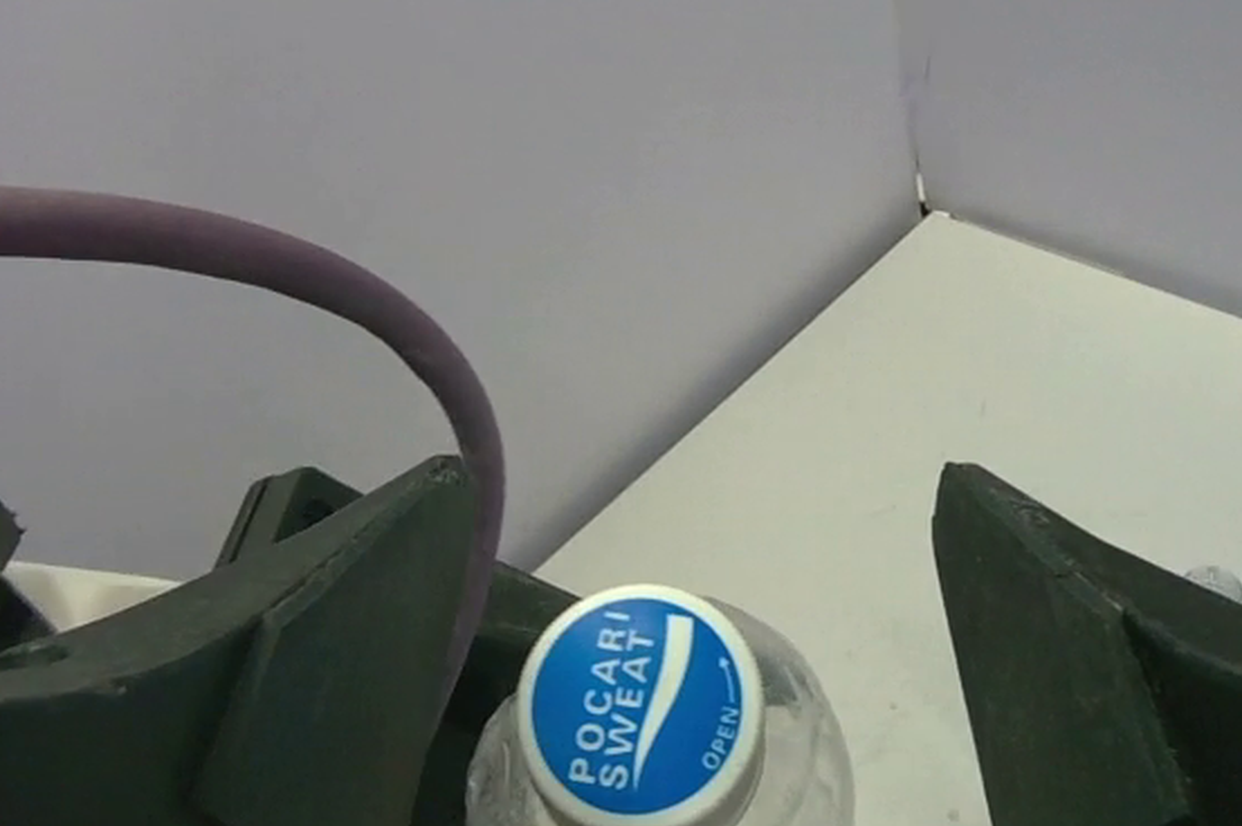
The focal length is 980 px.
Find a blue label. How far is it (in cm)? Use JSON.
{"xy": [636, 683], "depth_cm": 11.3}
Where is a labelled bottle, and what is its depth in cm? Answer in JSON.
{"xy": [663, 762], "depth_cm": 10.9}
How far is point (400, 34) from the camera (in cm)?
55.2
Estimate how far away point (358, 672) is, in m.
0.103
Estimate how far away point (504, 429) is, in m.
0.715
